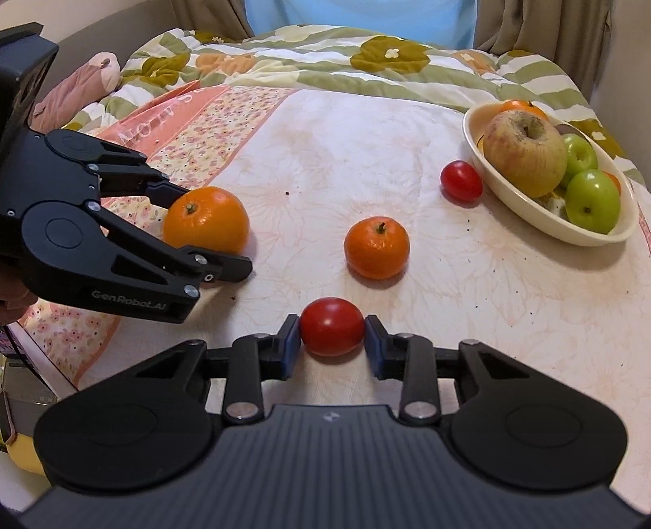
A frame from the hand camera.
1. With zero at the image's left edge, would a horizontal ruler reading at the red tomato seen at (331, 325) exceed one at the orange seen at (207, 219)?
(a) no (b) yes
(b) yes
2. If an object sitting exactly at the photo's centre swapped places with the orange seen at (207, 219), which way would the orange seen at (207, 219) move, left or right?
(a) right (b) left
(a) right
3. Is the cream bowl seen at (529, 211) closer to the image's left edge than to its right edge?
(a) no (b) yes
(a) no
